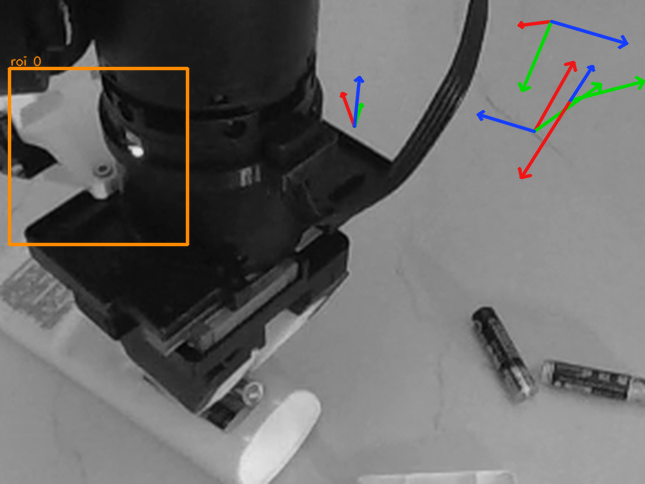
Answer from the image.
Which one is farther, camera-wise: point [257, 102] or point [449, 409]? Point [449, 409].
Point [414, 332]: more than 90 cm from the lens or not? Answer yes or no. No.
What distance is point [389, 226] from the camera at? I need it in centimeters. 41.6 cm.
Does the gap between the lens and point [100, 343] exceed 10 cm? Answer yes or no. Yes.
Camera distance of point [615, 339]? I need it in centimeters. 36.2 cm.
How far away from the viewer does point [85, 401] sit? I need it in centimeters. 37.1 cm.
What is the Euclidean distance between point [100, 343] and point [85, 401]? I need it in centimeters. 2.8 cm.
